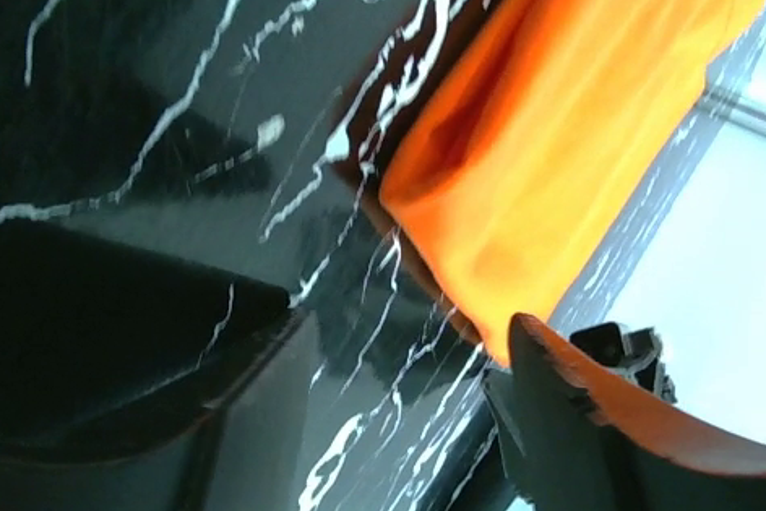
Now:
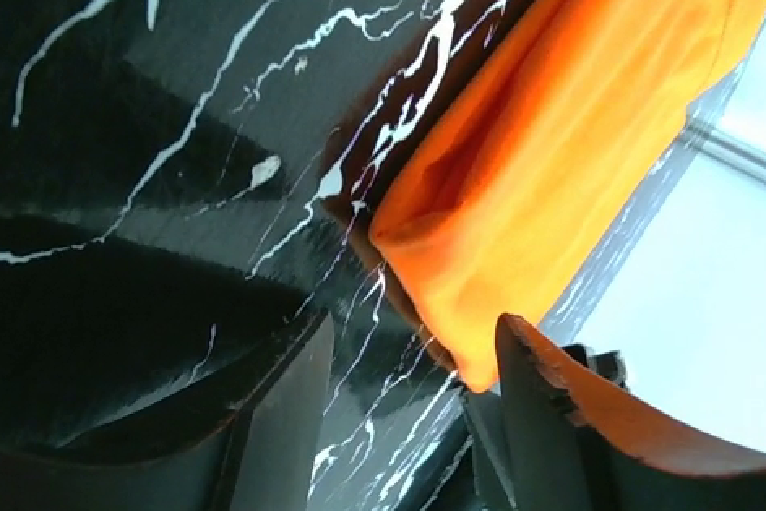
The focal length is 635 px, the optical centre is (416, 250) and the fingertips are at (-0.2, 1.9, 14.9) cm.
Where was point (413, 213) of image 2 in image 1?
[422, 174]
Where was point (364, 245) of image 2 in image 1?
[375, 209]
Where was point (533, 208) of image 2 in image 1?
[546, 171]
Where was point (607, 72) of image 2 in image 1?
[614, 29]
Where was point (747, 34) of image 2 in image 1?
out of view
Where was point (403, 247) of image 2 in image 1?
[415, 208]
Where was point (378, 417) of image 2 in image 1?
[405, 388]
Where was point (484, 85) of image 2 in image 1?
[485, 45]
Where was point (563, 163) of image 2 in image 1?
[575, 124]
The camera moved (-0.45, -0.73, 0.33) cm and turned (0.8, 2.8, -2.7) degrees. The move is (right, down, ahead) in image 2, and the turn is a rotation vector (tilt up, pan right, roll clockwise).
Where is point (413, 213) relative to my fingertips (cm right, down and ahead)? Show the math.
In image 1: (422, 174)
Lens distortion: small
Corrected for the turn = (422, 174) rotated by (-0.8, -2.8, 2.7) degrees = (394, 183)
Shift in y = 183 - 213 = -30 px
Pixels from centre = 183 - 250 = -67 px
Depth = (focal length * move down - pixels from centre * move ahead) / shift = (635 * (-0.73) - (-67) * 0.33) / (-30) = (-463.55 - (-22.11)) / (-30) = -441.44 / (-30) = 14.7 cm
Right of the camera = (x - centre x) * depth / focal length = (413 - 416) * 14.7 / 635 = -0.1 cm
Down from the camera = (y - centre y) * depth / focal length = (213 - 250) * 14.7 / 635 = -0.9 cm
Offset = (right, down, depth) - fingertips = (-0.1, -0.9, 14.7) - (-0.2, 1.9, 14.9) = (0.1, -2.8, -0.2) cm
Between the fingers? no
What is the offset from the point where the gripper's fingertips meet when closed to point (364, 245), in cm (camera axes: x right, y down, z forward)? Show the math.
In image 1: (375, 209)
Lens distortion: small
Corrected for the turn = (375, 209) rotated by (-0.8, -2.8, 2.7) degrees = (346, 215)
Shift in y = 215 - 245 = -30 px
Pixels from centre = 215 - 250 = -35 px
Depth = (focal length * move down - pixels from centre * move ahead) / shift = (635 * (-0.73) - (-35) * 0.33) / (-30) = (-463.55 - (-11.55)) / (-30) = -452 / (-30) = 15.1 cm
Right of the camera = (x - centre x) * depth / focal length = (364 - 416) * 15.1 / 635 = -1.2 cm
Down from the camera = (y - centre y) * depth / focal length = (245 - 250) * 15.1 / 635 = -0.1 cm
Offset = (right, down, depth) - fingertips = (-1.2, -0.1, 15.1) - (-0.2, 1.9, 14.9) = (-1.0, -2.0, 0.2) cm
Between the fingers? no
